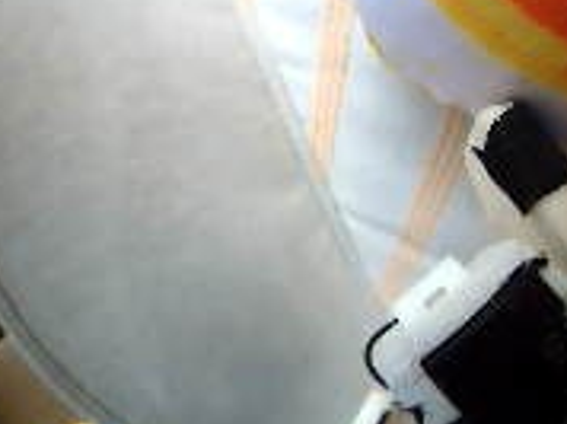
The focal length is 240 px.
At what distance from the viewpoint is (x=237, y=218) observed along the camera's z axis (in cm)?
10.8

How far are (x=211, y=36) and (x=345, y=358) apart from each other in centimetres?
20.4

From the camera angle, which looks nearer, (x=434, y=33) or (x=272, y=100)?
(x=434, y=33)

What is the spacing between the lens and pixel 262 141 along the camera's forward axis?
118mm

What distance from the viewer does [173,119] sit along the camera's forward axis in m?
0.090

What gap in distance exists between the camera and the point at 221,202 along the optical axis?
0.103 m

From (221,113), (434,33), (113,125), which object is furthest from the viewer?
(221,113)

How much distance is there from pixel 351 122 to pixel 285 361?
0.409ft

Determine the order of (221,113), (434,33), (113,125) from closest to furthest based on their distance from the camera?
(434,33) < (113,125) < (221,113)

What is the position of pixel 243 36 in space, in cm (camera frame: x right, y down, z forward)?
(-2.6, -9.5, 11.3)

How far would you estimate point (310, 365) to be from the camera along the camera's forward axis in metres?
0.129

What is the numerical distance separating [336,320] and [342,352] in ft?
0.084

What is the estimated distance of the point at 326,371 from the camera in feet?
0.452

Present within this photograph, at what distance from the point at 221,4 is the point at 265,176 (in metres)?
0.100

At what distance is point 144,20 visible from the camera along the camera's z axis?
77 millimetres

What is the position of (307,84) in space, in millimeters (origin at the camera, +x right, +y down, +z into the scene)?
(10, -64, 111)

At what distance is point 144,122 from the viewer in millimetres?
83

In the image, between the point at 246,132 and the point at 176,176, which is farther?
the point at 246,132

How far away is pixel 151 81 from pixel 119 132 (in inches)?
0.96

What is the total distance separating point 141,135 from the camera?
0.270 feet

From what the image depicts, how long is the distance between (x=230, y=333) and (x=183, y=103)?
9.7cm

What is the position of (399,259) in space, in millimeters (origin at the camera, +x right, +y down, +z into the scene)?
(67, 31, 135)

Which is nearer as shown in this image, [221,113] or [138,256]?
[138,256]
